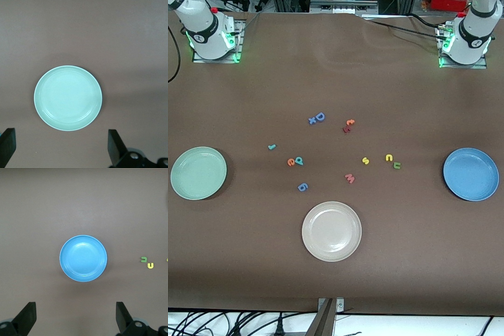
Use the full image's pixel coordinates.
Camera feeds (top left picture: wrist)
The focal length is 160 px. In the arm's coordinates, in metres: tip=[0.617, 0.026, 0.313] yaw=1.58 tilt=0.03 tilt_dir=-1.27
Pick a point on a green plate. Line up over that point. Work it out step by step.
Green plate: at (68, 98)
Spot straight below the gripper: (72, 82)
Error right in the image: about -0.013 m
Error up in the image: about -0.049 m
Image right, in the arm's axes = (cos(yaw), sin(yaw)) = (cos(1.58), sin(1.58)) = (-0.009, 1.000)
Image up, in the arm's axes = (-sin(yaw), cos(yaw)) = (-1.000, -0.009)
Move = error right * image right + error up * image up = -0.013 * (-0.009, 1.000) + (-0.049) * (-1.000, -0.009) = (0.049, -0.013) m
Target = tip + move = (0.617, 0.026) + (0.049, -0.013) = (0.666, 0.013) m
Length of the move = sqrt(0.049^2 + (-0.013)^2) = 0.051 m
Lined up before moving (within 0.02 m)? 0.051 >= 0.02, so no
